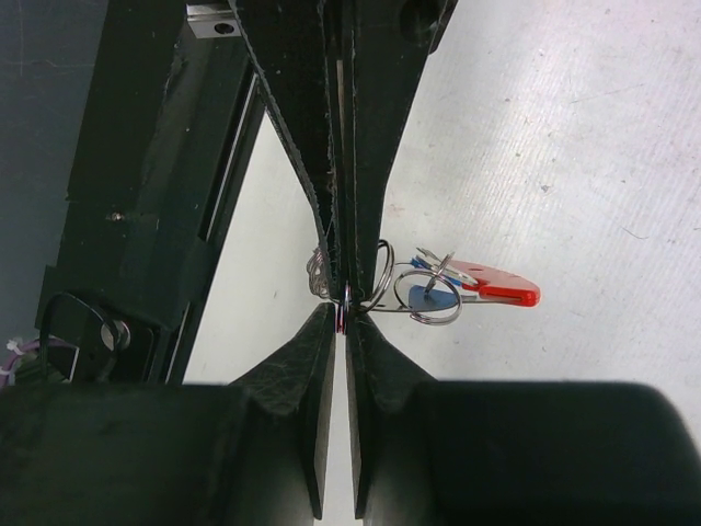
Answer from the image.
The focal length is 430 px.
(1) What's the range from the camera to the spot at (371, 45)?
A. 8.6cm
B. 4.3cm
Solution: A
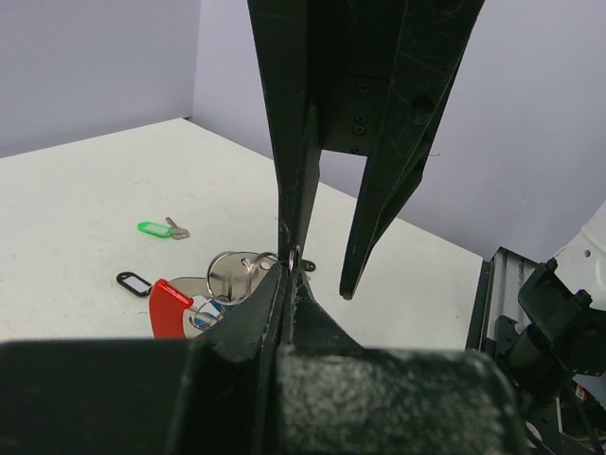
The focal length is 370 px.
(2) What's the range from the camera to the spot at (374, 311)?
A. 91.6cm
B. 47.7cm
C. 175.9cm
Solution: B
